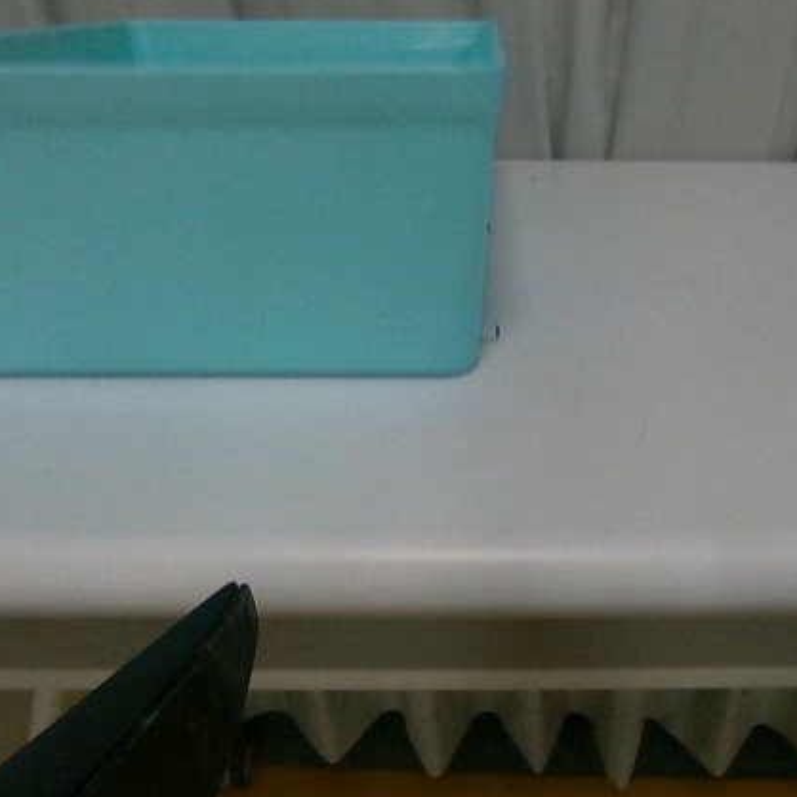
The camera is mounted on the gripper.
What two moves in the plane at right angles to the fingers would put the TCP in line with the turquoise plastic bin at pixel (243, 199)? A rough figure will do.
0.09 m left / 0.01 m up

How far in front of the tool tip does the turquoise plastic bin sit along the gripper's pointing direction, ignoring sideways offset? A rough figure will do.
0.19 m

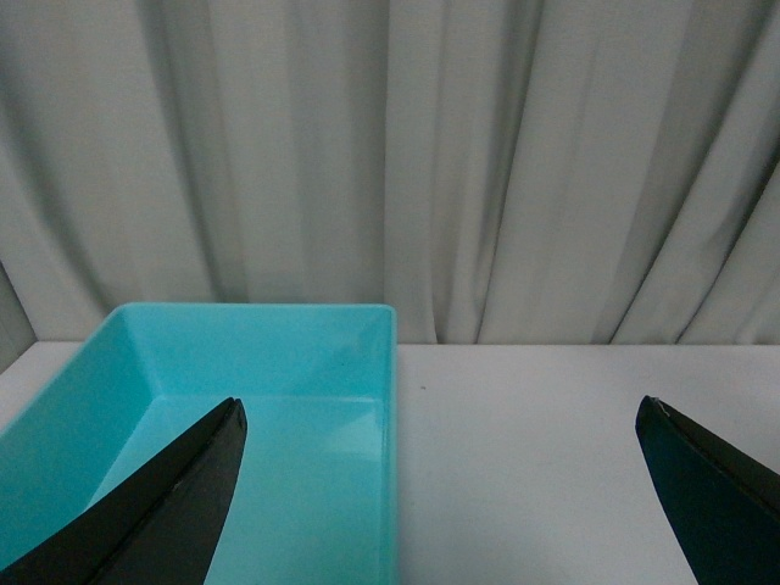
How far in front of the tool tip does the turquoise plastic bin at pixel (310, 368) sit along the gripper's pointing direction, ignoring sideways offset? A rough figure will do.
0.28 m

